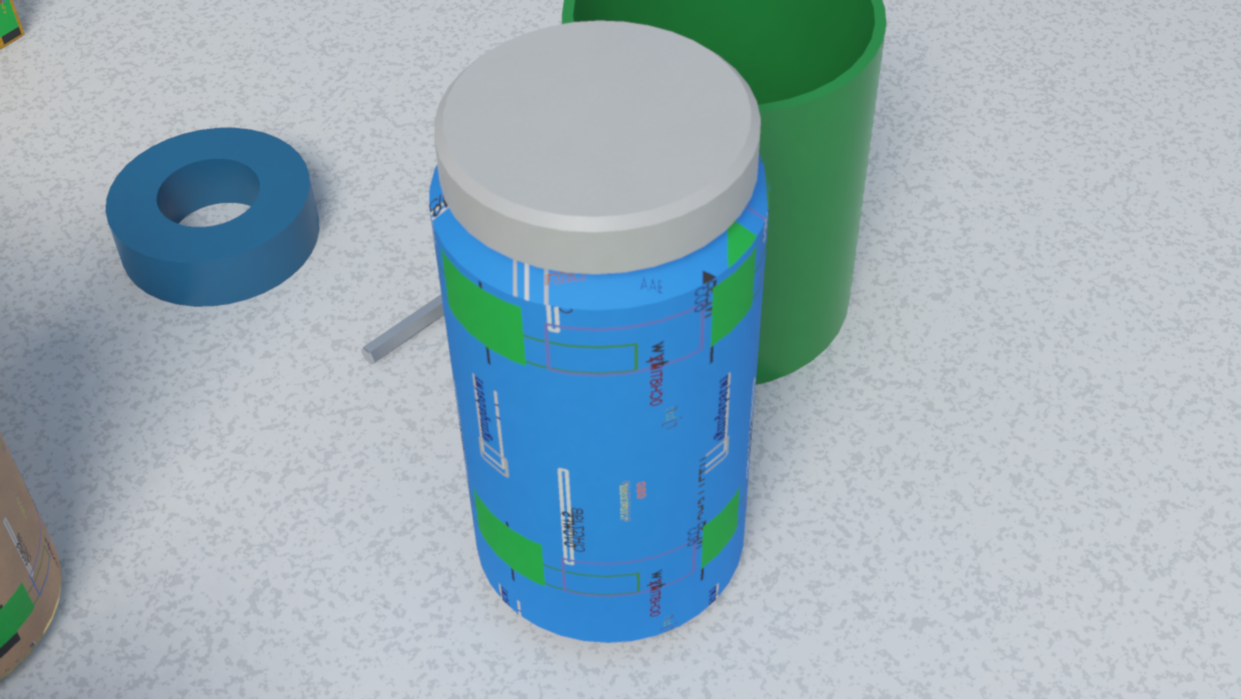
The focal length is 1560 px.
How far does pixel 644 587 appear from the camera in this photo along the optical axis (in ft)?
1.234

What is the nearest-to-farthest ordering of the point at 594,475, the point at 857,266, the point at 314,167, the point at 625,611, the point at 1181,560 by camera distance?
the point at 594,475
the point at 625,611
the point at 1181,560
the point at 857,266
the point at 314,167

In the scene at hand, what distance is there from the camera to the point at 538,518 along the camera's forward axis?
1.179 ft

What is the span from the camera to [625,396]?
0.323 m

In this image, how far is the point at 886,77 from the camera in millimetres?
554

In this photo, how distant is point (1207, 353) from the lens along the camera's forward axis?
46.3cm

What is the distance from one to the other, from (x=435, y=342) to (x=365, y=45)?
0.502 ft

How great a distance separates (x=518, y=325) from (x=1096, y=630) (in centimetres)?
18.3

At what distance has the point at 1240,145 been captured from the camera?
52.7 centimetres

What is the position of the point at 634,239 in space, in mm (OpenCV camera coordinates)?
(3, -21, 295)

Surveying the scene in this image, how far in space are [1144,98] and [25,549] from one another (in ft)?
1.280

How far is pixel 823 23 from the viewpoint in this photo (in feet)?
1.454

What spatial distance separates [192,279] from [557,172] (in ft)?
0.686

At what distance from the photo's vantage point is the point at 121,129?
0.541 meters

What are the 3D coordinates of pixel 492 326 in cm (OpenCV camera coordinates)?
(-2.6, -0.5, 31.8)

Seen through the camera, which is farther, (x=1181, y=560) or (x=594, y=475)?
(x=1181, y=560)

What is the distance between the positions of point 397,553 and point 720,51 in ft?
0.577

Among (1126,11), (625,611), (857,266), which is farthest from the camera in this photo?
(1126,11)

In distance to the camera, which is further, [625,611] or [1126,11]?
[1126,11]

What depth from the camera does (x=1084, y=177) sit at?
1.695 ft

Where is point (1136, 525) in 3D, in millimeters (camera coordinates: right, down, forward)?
(139, 47, 421)

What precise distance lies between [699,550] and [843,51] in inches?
6.03
